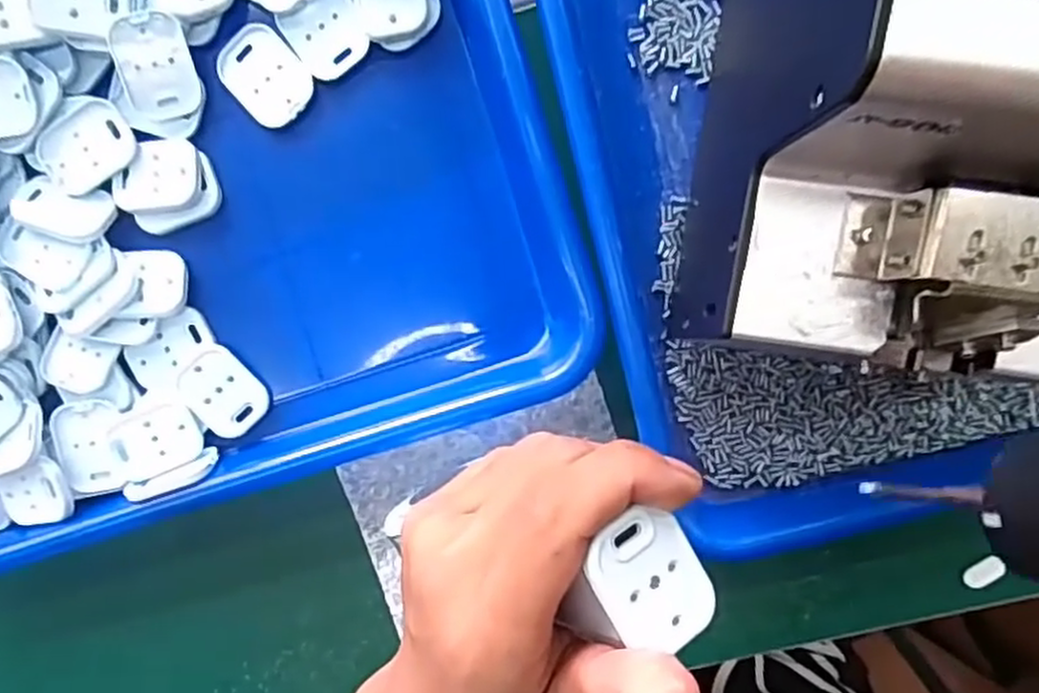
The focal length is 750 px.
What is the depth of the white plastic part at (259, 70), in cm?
31.9
